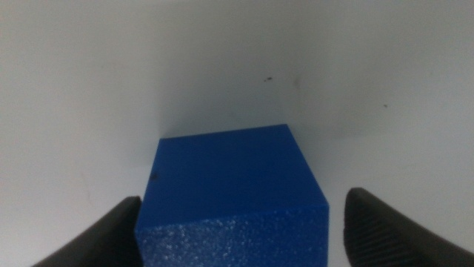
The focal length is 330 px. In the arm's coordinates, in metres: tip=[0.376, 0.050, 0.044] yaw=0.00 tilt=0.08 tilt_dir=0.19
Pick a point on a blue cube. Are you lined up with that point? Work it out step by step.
Blue cube: at (232, 182)
Going straight down, the gripper lands at: (251, 215)
Gap right in the picture ≈ -0.006 m
Gap up in the picture ≈ 0.020 m
Picture right, in the arm's axes = (cos(yaw), sin(yaw)) = (cos(0.00), sin(0.00)) = (1.000, 0.000)
Picture up, in the arm's axes = (-sin(yaw), cos(yaw)) = (0.000, 1.000)
Move = gap right × picture right + gap up × picture up = -0.006 × (1.000, 0.000) + 0.020 × (0.000, 1.000) = (-0.006, 0.020) m
Target = tip + move = (0.376, 0.050) + (-0.006, 0.020) = (0.370, 0.070) m
Distance to move = √((-0.006)² + 0.020²) = 0.021 m
Lined up (within 0.02 m)? 0.021 ≥ 0.02, so no
